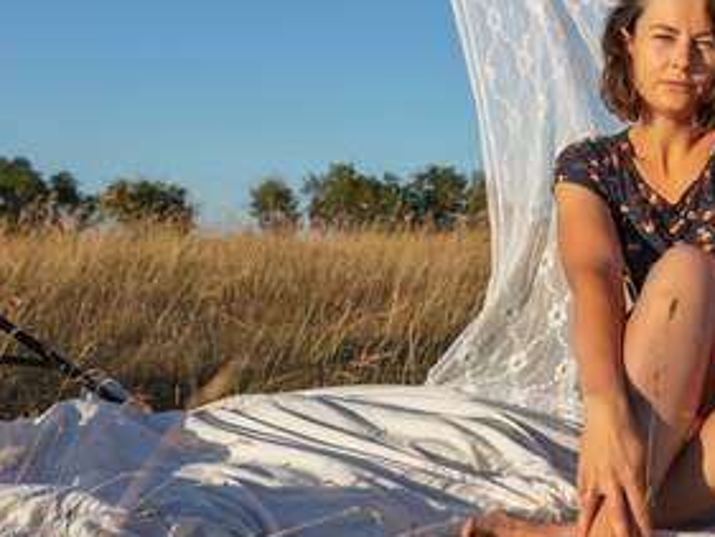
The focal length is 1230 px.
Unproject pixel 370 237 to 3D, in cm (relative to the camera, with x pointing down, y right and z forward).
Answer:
(-18, 8, 715)

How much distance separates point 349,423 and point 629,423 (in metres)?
1.13

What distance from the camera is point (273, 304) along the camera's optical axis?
5.45 m

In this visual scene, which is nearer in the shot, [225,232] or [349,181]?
[225,232]

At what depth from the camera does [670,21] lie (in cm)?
259

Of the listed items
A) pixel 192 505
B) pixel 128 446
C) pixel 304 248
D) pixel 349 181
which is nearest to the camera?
pixel 192 505

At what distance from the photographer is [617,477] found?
6.59 ft

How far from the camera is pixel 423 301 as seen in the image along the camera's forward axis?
16.5 feet

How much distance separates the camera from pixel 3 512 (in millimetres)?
2064

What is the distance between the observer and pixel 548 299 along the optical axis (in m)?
3.41

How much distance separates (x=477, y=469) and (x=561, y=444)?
271mm

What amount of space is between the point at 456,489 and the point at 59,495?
874 millimetres

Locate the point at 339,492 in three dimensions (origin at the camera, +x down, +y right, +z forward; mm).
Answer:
(461, -36, 2543)

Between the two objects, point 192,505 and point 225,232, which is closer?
point 192,505

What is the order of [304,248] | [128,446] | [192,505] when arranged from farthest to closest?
[304,248] > [128,446] > [192,505]

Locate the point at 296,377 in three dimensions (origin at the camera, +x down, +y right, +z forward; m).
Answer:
(0.36, -0.20, 4.03)

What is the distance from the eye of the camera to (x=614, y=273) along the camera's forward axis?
243 centimetres

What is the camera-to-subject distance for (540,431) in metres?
3.00

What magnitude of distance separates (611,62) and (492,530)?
47.8 inches

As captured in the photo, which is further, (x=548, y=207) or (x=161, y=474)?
(x=548, y=207)

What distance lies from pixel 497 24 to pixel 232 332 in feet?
6.61

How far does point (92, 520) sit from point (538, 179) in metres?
1.70

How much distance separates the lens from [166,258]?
6.01 meters
